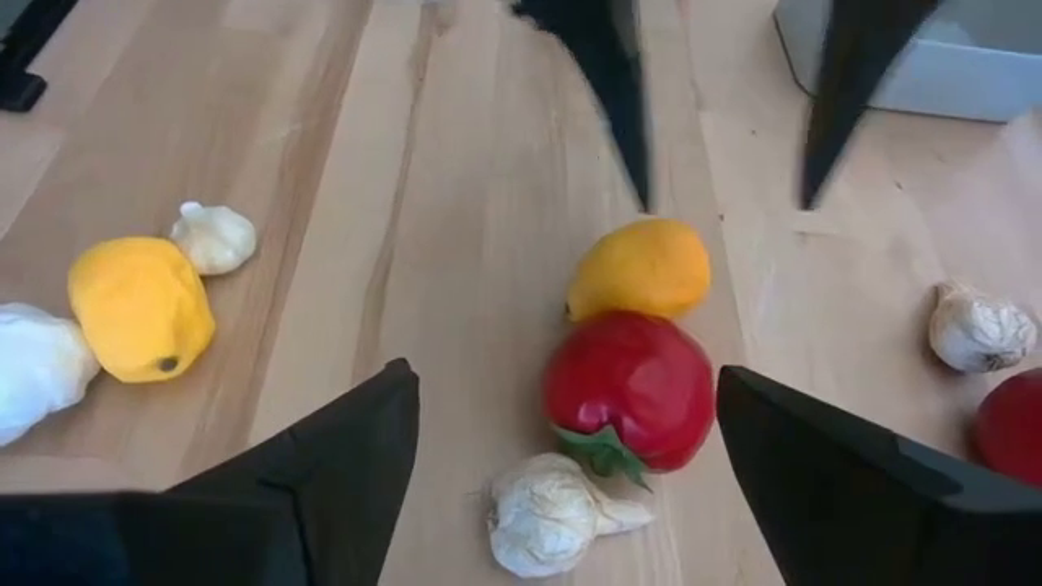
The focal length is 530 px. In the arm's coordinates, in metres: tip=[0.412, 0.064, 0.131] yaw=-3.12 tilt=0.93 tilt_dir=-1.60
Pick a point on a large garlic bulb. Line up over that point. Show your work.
Large garlic bulb: at (49, 365)
Spot straight below the gripper: (533, 489)
Offset right in the image ≈ -0.187 m
Offset up in the image ≈ 0.041 m
Image right, in the arm's axes = (cos(yaw), sin(yaw)) = (cos(-3.12), sin(-3.12)) = (-1.000, -0.022)
Image up, in the arm's axes = (-sin(yaw), cos(yaw)) = (0.022, -1.000)
Move = offset right · image right + offset up · image up = -0.187 · (-1.000, -0.022) + 0.041 · (0.022, -1.000) = (0.188, -0.037) m
Goal = tip + move = (0.412, 0.064) + (0.188, -0.037) = (0.600, 0.027) m
Distance to move = √(0.188² + (-0.037)²) = 0.192 m
Lined up to begin with (within 0.02 m)? 0.192 ≥ 0.02, so no
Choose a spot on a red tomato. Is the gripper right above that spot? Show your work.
Red tomato: at (1006, 428)
Spot straight below the gripper: (533, 489)
Offset right in the image ≈ 0.216 m
Offset up in the image ≈ 0.034 m
Image right, in the arm's axes = (cos(yaw), sin(yaw)) = (cos(-3.12), sin(-3.12)) = (-1.000, -0.022)
Image up, in the arm's axes = (-sin(yaw), cos(yaw)) = (0.022, -1.000)
Move = offset right · image right + offset up · image up = 0.216 · (-1.000, -0.022) + 0.034 · (0.022, -1.000) = (-0.215, -0.039) m
Goal = tip + move = (0.412, 0.064) + (-0.215, -0.039) = (0.197, 0.025) m
Distance to move = √((-0.215)² + (-0.039)²) = 0.219 m
Lined up (within 0.02 m)? 0.219 ≥ 0.02, so no
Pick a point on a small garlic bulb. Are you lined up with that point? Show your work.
Small garlic bulb: at (982, 327)
Spot straight below the gripper: (533, 489)
Offset right in the image ≈ 0.226 m
Offset up in the image ≈ 0.085 m
Image right, in the arm's axes = (cos(yaw), sin(yaw)) = (cos(-3.12), sin(-3.12)) = (-1.000, -0.022)
Image up, in the arm's axes = (-sin(yaw), cos(yaw)) = (0.022, -1.000)
Move = offset right · image right + offset up · image up = 0.226 · (-1.000, -0.022) + 0.085 · (0.022, -1.000) = (-0.224, -0.090) m
Goal = tip + move = (0.412, 0.064) + (-0.224, -0.090) = (0.188, -0.026) m
Distance to move = √((-0.224)² + (-0.090)²) = 0.241 m
Lined up (within 0.02 m)? 0.241 ≥ 0.02, so no
